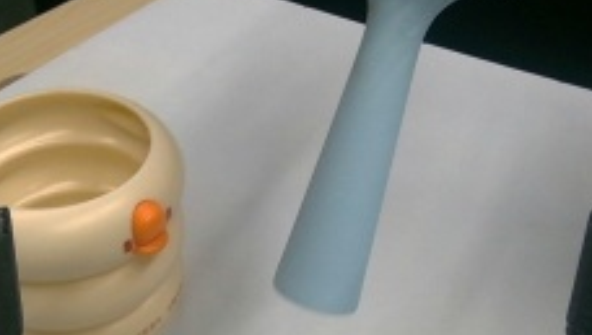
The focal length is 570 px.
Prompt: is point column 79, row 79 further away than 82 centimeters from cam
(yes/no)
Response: No

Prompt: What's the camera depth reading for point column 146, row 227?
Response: 20.7 centimeters

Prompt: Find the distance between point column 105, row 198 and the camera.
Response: 20.2 centimeters

